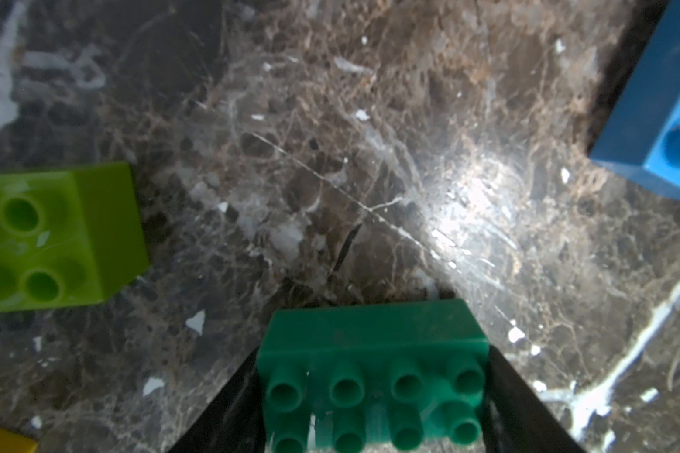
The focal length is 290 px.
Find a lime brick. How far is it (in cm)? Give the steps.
Position in the image: (51, 246)
Opposite edges: (42, 172), (54, 307)
Apparent span = sqrt((54 - 42)^2 + (307 - 172)^2) = 136 px
True span ≈ 3.0 cm
Depth = focal length * true span / apparent span = 290 * 3.0 / 136 = 6.4 cm
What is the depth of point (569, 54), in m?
0.090
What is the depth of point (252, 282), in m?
0.096
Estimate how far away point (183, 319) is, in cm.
9.7
